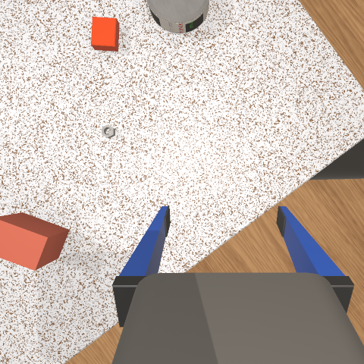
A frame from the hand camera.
The end effector reaches the nut with its fingertips after moving 15.5 cm to the left, 0.4 cm up and 23.1 cm forward.
The gripper's remaining advance to be level with the block seen at x=24, y=239 is 12.4 cm.
Seen from the wrist camera, the block seen at x=24, y=239 is offset from the fingertips by 23.3 cm to the left.
In the end effector frame, the vertical misalignment between the approach axis and the block seen at x=24, y=239 is 10.7 cm down.
